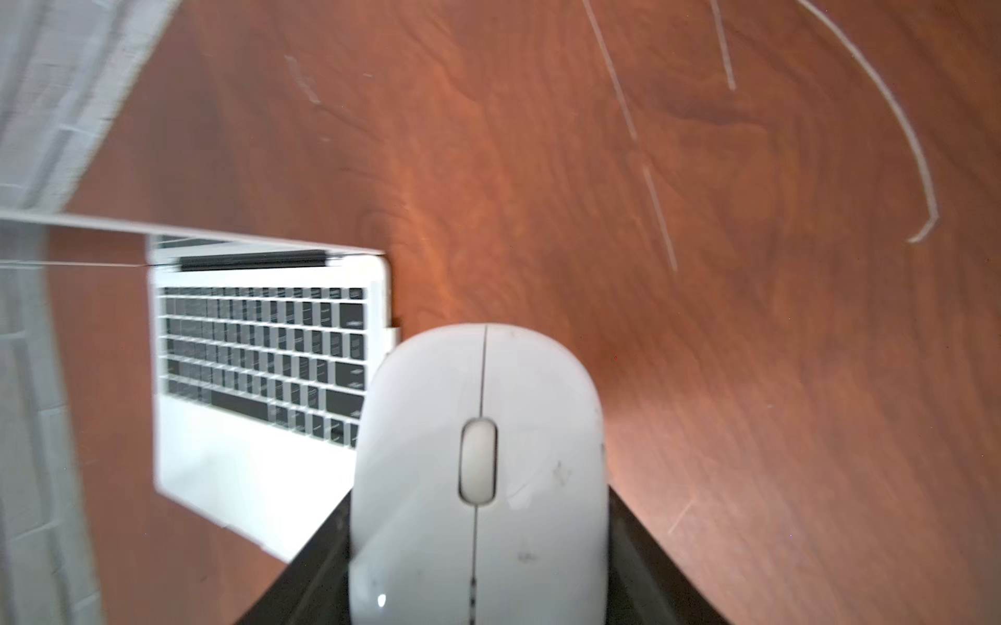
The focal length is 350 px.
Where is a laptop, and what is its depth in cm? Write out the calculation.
Pixel: (272, 335)
Endpoints: (254, 541), (276, 244)
Apparent size = sqrt((276 - 254)^2 + (541 - 244)^2) = 298 px
True size: about 23.2 cm
Depth = focal length * true size / apparent size = 350 * 23.2 / 298 = 27.2 cm
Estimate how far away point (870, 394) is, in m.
0.13
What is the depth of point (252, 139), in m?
0.29
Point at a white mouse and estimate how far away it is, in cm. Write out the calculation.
Pixel: (481, 493)
Endpoints: (355, 474), (605, 474)
Apparent size = 605 - 355 = 250 px
True size: about 5.8 cm
Depth = focal length * true size / apparent size = 350 * 5.8 / 250 = 8.1 cm
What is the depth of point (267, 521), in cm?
28.5
